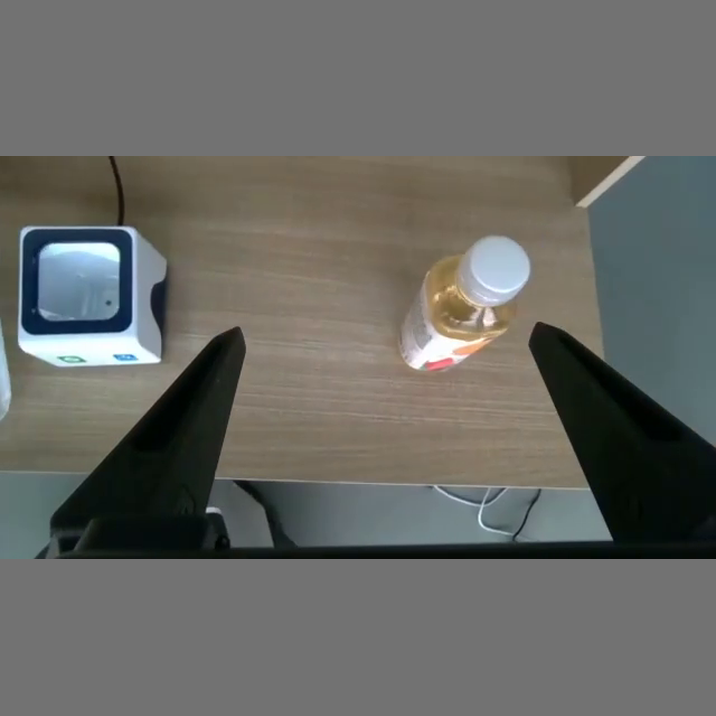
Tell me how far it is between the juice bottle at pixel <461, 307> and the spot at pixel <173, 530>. Somewhere around 214 mm.
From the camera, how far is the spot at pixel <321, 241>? Estimated at 402 mm.
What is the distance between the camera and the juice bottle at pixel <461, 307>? Roughly 239 mm.
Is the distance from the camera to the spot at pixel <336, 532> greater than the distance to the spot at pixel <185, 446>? Yep.
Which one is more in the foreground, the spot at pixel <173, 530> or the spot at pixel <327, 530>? Closer: the spot at pixel <173, 530>
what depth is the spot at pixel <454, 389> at I'd say 380 mm.
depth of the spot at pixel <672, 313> The spot at pixel <672, 313> sits about 1292 mm away.
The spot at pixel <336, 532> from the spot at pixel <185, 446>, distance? approx 1092 mm
